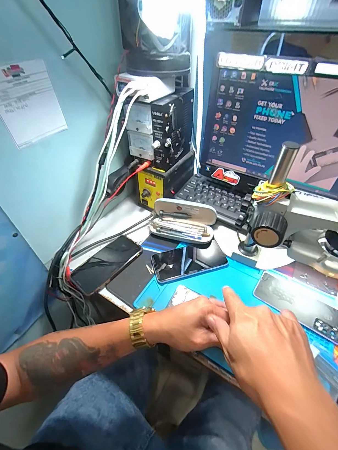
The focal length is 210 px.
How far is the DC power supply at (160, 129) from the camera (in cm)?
51.3
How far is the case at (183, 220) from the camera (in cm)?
53.0
